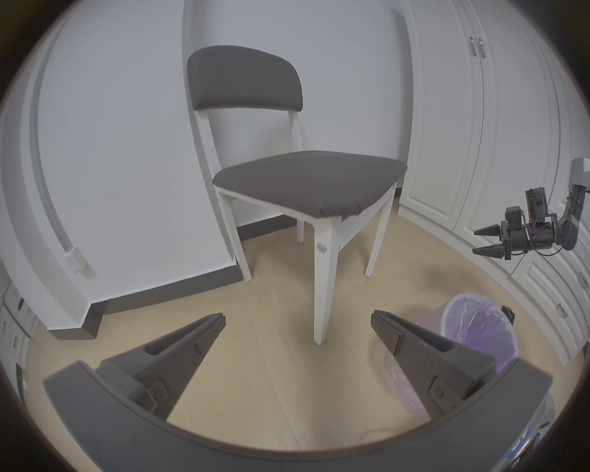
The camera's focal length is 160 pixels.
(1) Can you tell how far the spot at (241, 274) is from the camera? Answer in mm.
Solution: Around 611 millimeters
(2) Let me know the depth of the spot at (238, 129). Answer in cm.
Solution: Around 57.9 centimeters
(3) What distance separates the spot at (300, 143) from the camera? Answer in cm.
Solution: Around 55.5 centimeters
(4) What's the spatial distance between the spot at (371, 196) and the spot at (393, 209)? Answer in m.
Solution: Around 1.112 meters
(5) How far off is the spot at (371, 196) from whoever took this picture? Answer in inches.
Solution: Around 6.6 inches
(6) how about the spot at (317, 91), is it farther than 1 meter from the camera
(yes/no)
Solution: No
